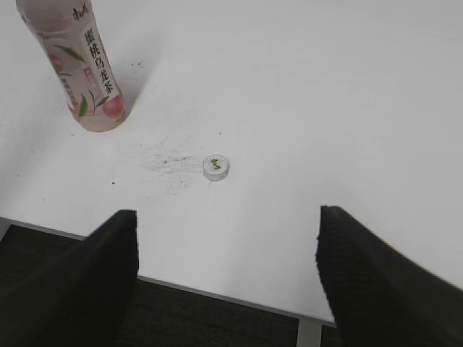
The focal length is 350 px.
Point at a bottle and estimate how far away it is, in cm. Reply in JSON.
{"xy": [61, 24], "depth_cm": 32.0}
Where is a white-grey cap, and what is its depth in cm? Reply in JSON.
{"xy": [215, 165], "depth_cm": 39.2}
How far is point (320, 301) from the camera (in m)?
0.32
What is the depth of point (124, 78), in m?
0.49
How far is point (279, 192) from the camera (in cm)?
38.5
